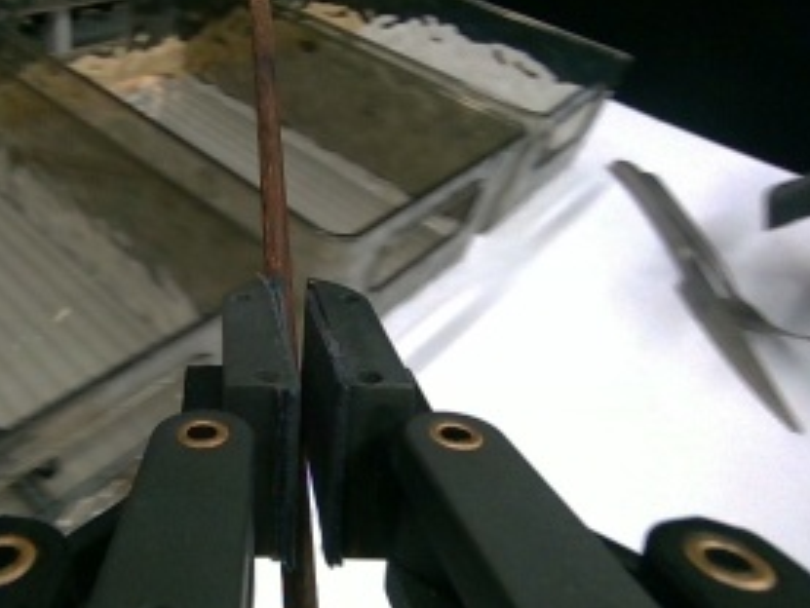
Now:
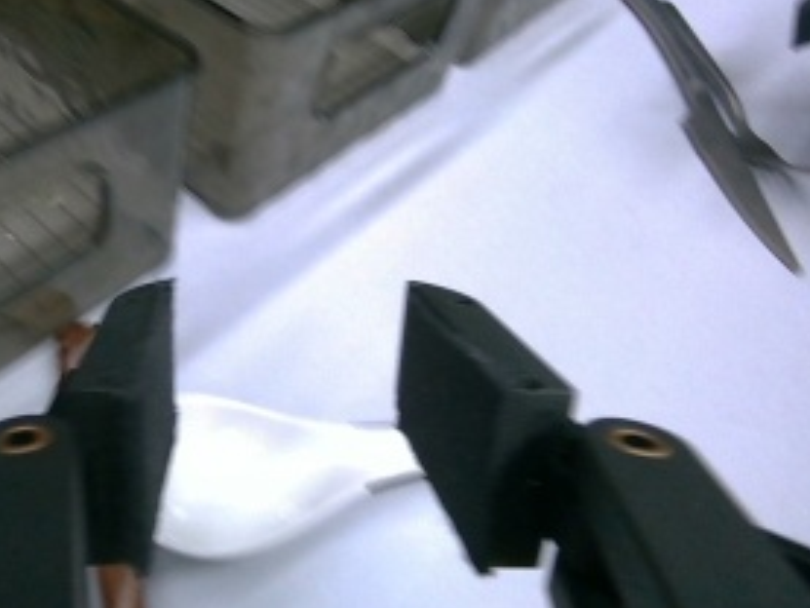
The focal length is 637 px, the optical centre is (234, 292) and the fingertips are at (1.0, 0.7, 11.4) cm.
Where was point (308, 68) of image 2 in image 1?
[367, 259]
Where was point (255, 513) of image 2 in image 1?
out of view
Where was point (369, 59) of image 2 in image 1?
[413, 238]
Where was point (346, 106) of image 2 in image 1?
[392, 281]
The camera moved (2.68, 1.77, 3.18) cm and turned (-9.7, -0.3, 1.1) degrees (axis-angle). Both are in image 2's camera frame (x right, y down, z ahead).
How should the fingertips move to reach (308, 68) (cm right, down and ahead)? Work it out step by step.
Same point in image 1: (367, 259)
Lens distortion: small
With the camera's turn undone = (367, 259) rotated by (9.7, 0.3, -1.1) degrees = (372, 146)
Parallax in y = 146 − 68 = 78 px
Pixels from centre = 146 − 292 = -146 px
Depth = (focal length × move down − pixels from centre × move ahead) / parallax = (637 × 1.77 − (-146) × 3.18) / 78 = (1127.49 − (-464.28)) / 78 = 1591.77 / 78 = 20.4 cm
Right of the camera = (x − centre x) × depth / focal length = (308 − 234) × 20.4 / 637 = 2.4 cm
Down from the camera = (y − centre y) × depth / focal length = (68 − 292) × 20.4 / 637 = -7.2 cm
From the fingertips = (right, down, depth) − fingertips = (2.4, -7.2, 20.4) − (1.0, 0.7, 11.4) = (1.4, -7.9, 9.0) cm
Is that point where the fingertips would close? no
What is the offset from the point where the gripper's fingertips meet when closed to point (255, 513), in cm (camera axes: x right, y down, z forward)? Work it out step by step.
Same point in image 1: out of view, so can't triangulate
Depth by eye ≈ 16.6 cm
Right of the camera = (x − centre x) × depth / focal length = (255 − 234) × 16.6 / 637 = 0.5 cm
Down from the camera = (y − centre y) × depth / focal length = (513 − 292) × 16.6 / 637 = 5.8 cm
From the fingertips = (right, down, depth) − fingertips = (0.5, 5.8, 16.6) − (1.0, 0.7, 11.4) = (-0.5, 5.1, 5.2) cm
Is that point where the fingertips would close? no
